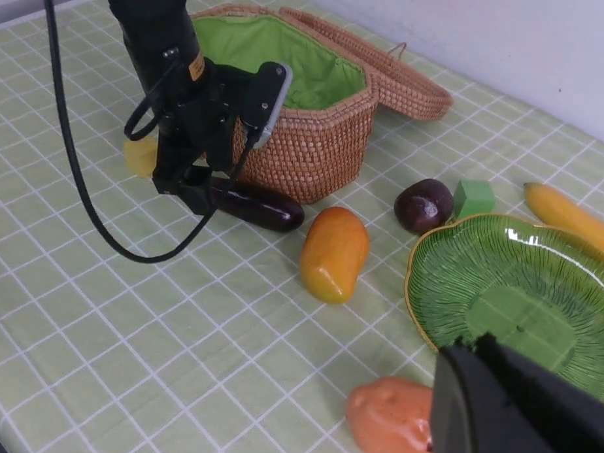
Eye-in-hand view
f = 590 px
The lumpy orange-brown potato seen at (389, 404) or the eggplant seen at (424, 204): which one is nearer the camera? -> lumpy orange-brown potato
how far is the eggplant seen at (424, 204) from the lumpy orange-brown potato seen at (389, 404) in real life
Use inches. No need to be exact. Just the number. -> 10
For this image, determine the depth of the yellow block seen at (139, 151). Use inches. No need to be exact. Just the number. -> 28
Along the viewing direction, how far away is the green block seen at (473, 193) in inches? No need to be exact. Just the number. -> 27
